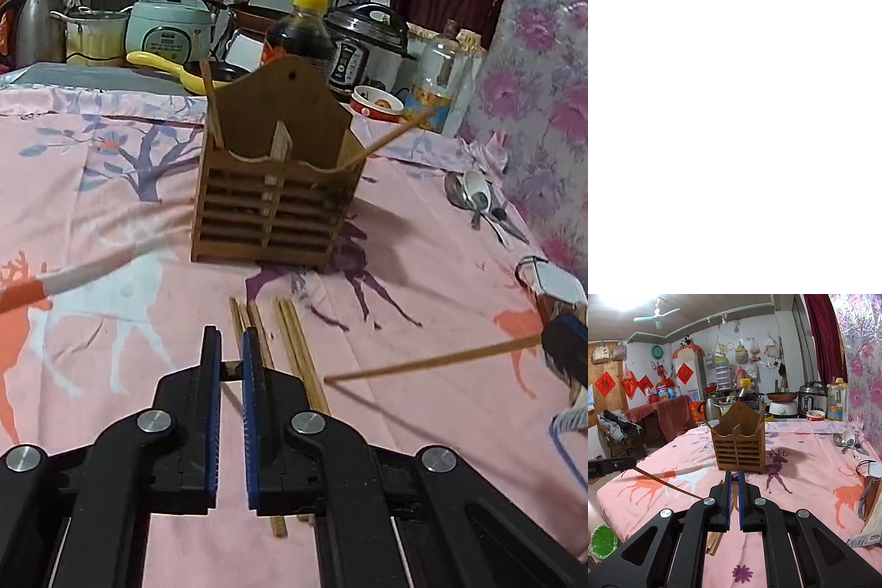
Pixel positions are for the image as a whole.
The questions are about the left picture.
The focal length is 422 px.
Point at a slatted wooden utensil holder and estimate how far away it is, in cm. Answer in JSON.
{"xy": [271, 193], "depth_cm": 38.1}
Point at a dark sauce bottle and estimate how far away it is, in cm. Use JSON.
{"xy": [302, 36], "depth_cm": 37.3}
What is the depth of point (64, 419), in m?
0.251
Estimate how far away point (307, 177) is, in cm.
37.1
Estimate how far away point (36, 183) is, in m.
0.463
